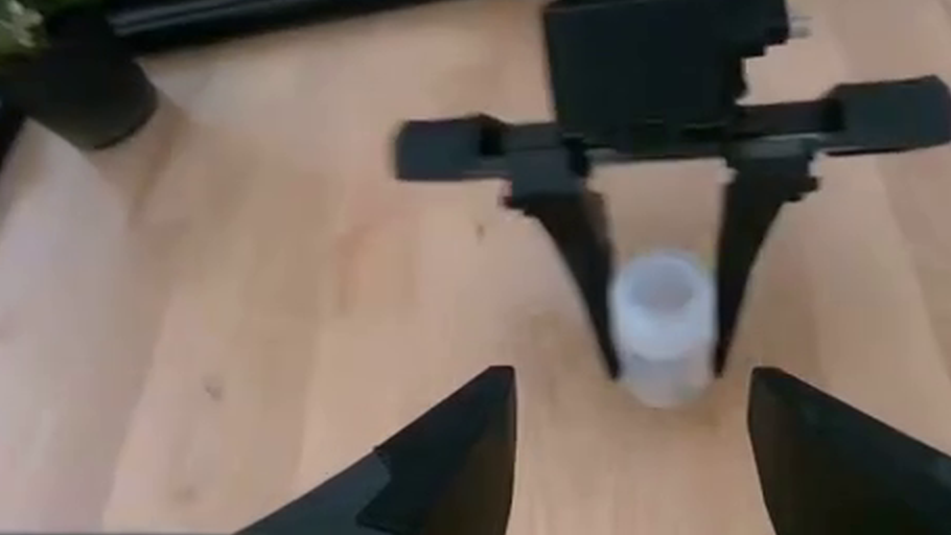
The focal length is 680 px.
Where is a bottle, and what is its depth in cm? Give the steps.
Pixel: (661, 291)
Edges: (613, 329), (713, 329)
Size in pixels = 713 - 613 = 100 px
True size ≈ 3.0 cm
Depth = focal length × true size / size in pixels = 680 × 3.0 / 100 = 20.4 cm
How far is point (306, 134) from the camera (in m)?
0.41
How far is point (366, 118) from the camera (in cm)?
40.8
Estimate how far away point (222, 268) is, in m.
0.37
